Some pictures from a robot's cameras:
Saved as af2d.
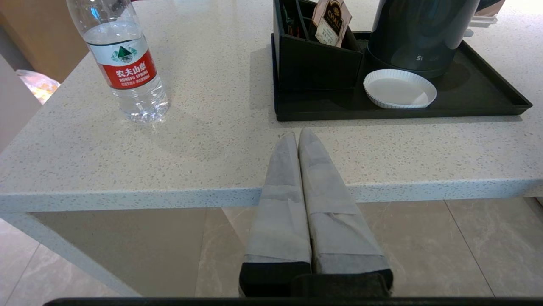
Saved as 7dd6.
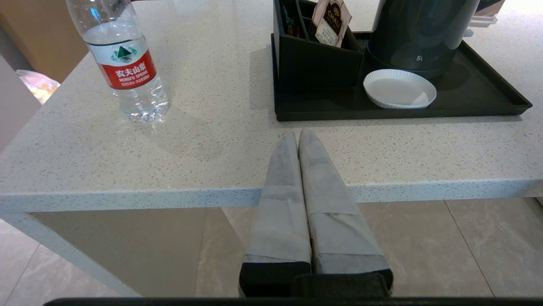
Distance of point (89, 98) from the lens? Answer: 42.2 cm
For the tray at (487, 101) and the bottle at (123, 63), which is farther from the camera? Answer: the tray
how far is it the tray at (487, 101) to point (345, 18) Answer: 24.5 cm
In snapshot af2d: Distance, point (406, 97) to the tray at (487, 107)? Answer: 10.6 cm
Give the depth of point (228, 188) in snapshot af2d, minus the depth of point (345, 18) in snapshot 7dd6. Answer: -10.9 cm
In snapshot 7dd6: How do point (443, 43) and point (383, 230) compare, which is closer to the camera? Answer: point (443, 43)
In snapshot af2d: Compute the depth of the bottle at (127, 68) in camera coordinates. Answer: 31.0 cm
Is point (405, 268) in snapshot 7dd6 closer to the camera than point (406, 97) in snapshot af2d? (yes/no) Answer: no
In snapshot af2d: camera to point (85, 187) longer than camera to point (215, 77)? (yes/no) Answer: no
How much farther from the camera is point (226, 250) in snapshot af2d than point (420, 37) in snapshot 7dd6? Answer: 78.6 cm
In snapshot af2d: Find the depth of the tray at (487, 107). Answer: 37.7 cm
